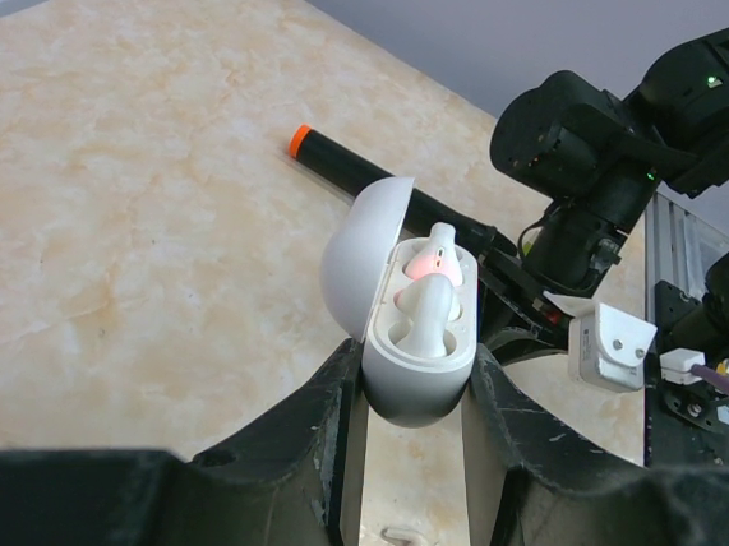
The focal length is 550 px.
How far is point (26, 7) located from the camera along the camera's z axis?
0.55 meters

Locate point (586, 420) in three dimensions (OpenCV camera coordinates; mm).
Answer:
(203, 134, 483)

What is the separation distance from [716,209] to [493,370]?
0.85m

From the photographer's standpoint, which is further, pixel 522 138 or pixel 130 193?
pixel 130 193

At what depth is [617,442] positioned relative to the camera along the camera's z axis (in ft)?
1.58

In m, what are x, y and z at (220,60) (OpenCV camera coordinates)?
(-0.153, -0.228, 0.611)

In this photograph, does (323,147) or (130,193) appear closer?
(130,193)

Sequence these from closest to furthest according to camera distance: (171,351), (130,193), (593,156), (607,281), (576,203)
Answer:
(593,156) → (576,203) → (171,351) → (130,193) → (607,281)

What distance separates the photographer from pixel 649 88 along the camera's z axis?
1.083 ft

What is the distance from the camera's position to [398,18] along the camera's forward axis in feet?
2.58

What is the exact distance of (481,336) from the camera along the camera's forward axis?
42.4 centimetres

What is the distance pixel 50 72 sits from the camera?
50.8 centimetres

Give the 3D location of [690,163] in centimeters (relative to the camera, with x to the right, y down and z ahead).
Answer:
(19.6, -6.6, 31.5)

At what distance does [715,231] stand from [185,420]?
0.81 meters

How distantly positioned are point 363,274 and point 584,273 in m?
0.29

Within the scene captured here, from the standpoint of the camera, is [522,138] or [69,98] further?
[69,98]

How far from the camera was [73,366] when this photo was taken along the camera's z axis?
35.9 centimetres

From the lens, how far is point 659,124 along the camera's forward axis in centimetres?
32.3

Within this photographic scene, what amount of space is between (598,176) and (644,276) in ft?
1.27

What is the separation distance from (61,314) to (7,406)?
6.7 centimetres

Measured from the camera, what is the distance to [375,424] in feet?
1.34

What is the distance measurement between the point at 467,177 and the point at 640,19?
311 mm

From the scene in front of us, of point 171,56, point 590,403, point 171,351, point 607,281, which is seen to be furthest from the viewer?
point 607,281
